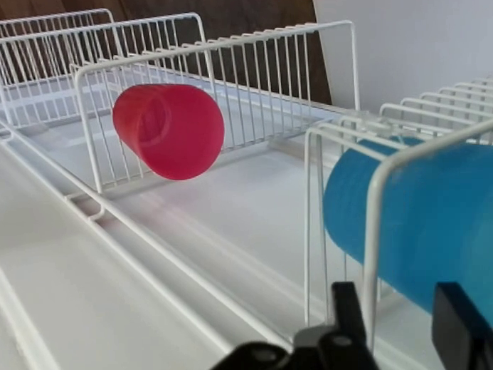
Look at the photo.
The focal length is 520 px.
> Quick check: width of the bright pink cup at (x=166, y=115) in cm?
9.3 cm
